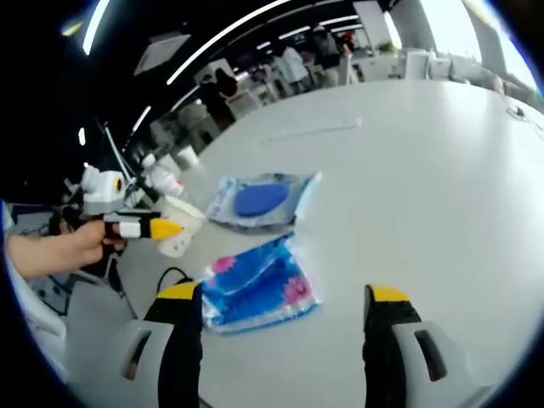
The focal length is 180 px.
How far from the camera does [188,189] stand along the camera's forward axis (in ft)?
1.779

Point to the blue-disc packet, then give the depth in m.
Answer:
(262,200), 0.300 m

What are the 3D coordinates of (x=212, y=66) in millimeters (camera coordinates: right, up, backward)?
(-1748, 3606, -3311)

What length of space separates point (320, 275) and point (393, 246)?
8.7cm

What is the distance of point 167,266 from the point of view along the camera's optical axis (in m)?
0.303

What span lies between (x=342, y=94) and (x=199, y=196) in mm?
685

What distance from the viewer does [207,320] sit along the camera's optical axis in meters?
0.175

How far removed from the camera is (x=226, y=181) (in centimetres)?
37.3

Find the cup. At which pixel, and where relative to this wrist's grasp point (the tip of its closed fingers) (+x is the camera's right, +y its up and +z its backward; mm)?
[187,222], offset (-148, 33, -112)

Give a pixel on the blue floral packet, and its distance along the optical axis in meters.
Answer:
(259,285), 0.186 meters

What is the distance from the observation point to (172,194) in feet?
1.158

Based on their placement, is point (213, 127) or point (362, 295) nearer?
point (362, 295)

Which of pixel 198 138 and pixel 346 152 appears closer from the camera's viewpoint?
pixel 346 152

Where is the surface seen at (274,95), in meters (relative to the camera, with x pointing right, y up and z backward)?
(-0.110, 2.308, -3.203)

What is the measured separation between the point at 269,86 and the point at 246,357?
387.1cm

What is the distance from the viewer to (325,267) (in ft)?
0.610

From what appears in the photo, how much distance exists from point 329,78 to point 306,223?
106.75 inches

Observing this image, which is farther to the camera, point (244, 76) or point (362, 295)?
point (244, 76)

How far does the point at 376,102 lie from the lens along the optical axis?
0.447 m

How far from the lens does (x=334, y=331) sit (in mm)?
133
